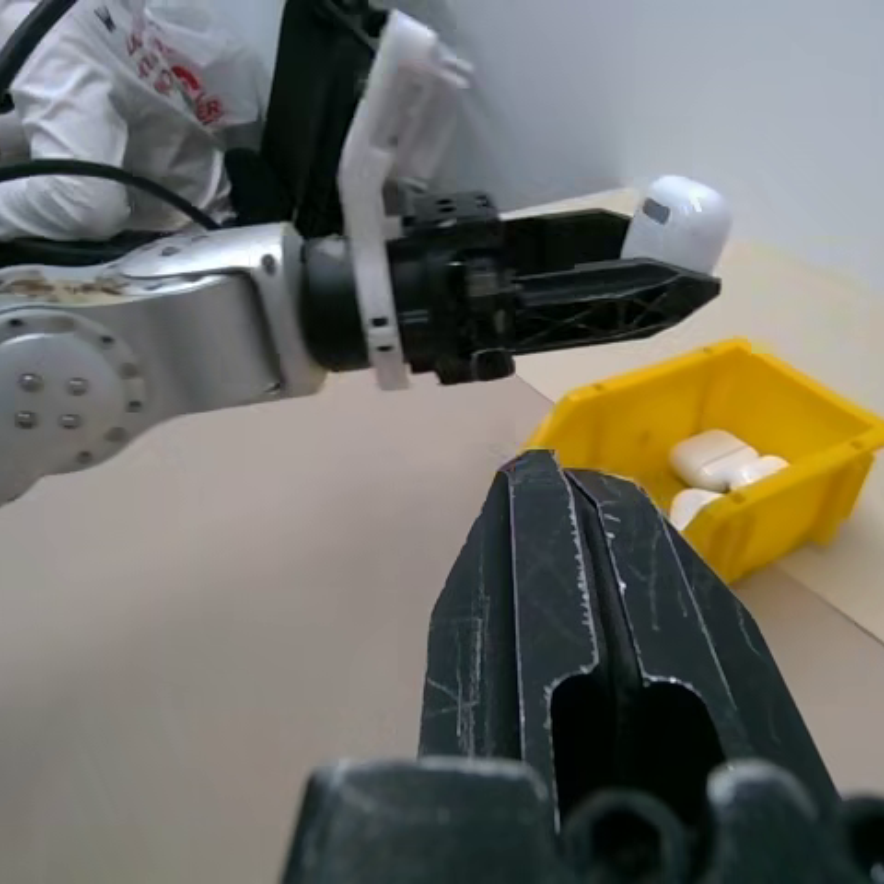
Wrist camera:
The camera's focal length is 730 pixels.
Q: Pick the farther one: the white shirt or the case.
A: The white shirt.
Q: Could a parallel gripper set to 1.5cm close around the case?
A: No.
